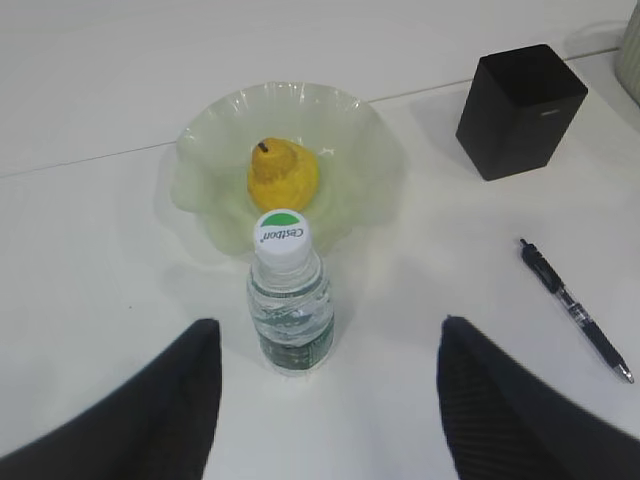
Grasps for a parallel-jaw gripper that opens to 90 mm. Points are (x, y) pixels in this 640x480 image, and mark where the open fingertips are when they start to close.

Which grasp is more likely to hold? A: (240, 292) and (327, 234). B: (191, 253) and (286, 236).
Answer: A

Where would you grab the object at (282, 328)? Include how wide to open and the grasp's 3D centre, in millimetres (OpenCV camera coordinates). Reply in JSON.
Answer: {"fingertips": [[238, 279], [336, 264]], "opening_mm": 58, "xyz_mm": [-19, 29, 288]}

